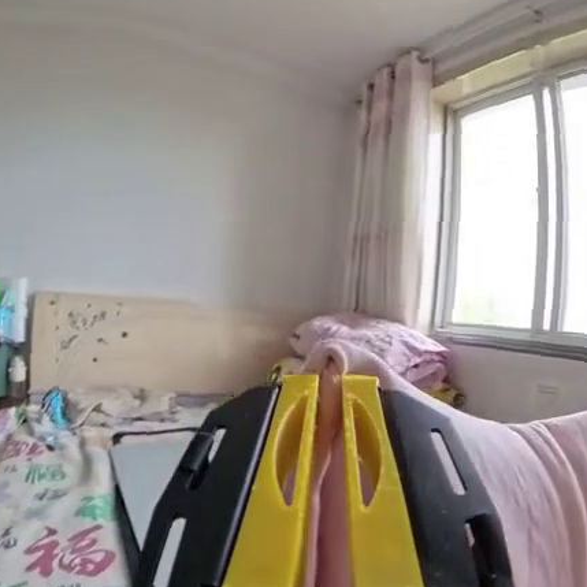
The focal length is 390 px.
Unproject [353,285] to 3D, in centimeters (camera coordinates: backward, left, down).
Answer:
(-278.0, -43.5, -6.5)

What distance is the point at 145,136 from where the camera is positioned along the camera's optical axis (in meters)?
2.444

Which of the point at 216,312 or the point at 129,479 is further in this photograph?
the point at 216,312

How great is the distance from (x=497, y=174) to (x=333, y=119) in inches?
55.72

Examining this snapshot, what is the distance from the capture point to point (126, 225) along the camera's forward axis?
239.2 cm

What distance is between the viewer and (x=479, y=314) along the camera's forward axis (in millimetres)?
2239

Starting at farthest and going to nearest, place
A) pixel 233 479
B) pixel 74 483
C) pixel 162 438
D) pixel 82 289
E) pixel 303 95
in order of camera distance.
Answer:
pixel 303 95 → pixel 82 289 → pixel 162 438 → pixel 74 483 → pixel 233 479

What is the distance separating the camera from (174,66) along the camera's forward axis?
98.99 inches

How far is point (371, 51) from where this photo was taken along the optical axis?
8.278ft

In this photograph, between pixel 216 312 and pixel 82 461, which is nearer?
pixel 82 461

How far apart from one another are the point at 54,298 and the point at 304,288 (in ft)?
5.751

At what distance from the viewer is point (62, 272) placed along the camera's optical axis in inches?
86.96

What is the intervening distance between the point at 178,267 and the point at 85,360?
846 mm

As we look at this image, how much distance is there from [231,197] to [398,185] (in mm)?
1141

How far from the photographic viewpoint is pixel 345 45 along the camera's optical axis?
98.34 inches

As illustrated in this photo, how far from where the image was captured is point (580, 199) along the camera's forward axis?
1.721 metres

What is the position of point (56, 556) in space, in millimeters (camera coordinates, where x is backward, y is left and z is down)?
(-776, 676, 675)

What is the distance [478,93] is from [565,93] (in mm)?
644

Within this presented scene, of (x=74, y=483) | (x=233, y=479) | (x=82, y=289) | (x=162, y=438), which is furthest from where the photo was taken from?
(x=82, y=289)

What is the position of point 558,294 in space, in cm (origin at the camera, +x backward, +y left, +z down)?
(-175.6, -140.6, -4.5)

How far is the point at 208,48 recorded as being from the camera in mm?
2562

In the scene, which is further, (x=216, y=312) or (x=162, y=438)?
(x=216, y=312)

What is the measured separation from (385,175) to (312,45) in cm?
110.5
